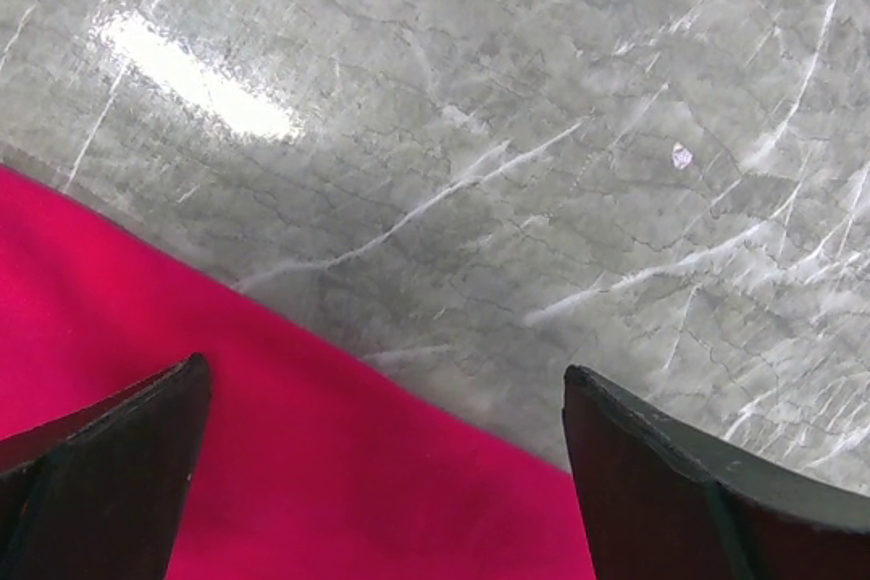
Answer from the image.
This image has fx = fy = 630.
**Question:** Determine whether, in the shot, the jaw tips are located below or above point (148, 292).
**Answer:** below

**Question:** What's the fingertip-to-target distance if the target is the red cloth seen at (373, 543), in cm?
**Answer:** 6.1cm

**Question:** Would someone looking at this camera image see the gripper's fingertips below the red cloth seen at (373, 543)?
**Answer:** no

